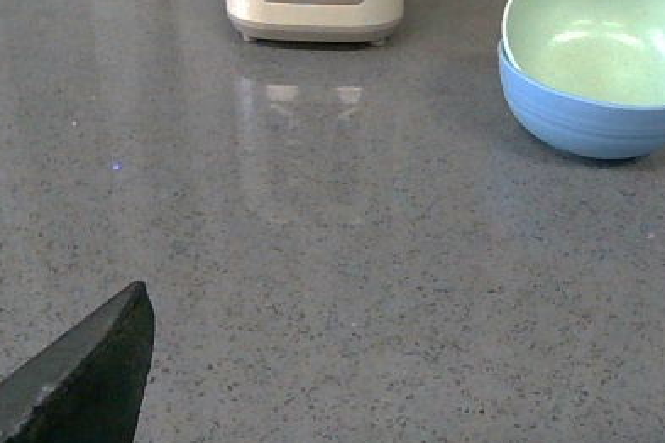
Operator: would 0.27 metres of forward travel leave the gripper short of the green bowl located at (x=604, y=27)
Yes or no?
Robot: Yes
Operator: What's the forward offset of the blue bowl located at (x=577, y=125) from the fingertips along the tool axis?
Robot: 0.274 metres forward.
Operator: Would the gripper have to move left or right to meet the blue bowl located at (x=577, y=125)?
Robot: Right, no doubt.
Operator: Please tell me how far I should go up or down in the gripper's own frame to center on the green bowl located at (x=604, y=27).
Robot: It's 0.083 metres down.
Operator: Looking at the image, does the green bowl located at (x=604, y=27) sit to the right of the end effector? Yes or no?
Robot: Yes
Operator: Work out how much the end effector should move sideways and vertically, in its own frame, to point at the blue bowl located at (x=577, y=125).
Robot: It's 0.115 metres right and 0.107 metres down.
